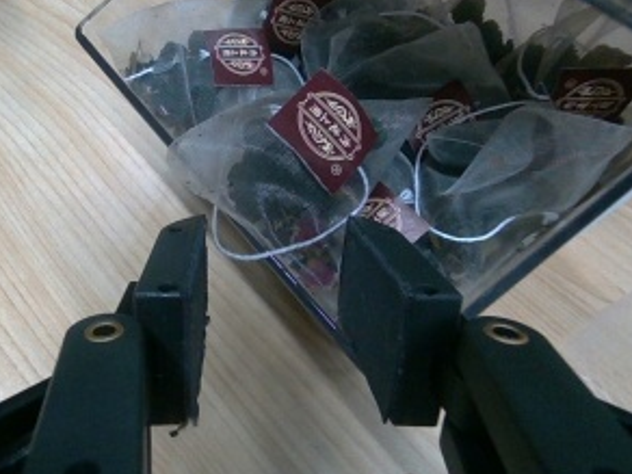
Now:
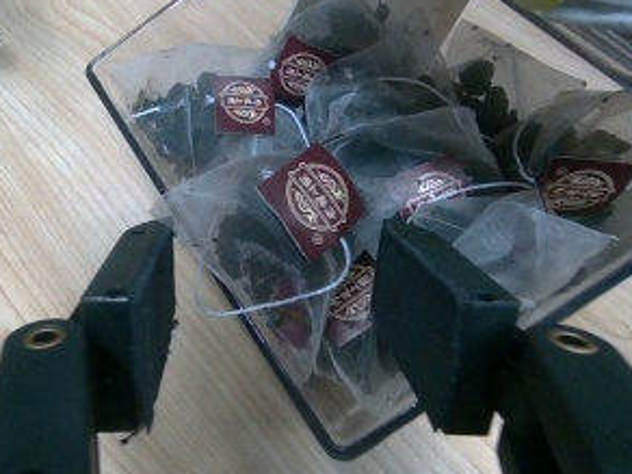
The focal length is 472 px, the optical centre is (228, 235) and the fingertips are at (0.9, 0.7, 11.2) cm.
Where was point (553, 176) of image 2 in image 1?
[562, 90]
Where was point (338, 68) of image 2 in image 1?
[332, 10]
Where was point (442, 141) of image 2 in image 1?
[447, 66]
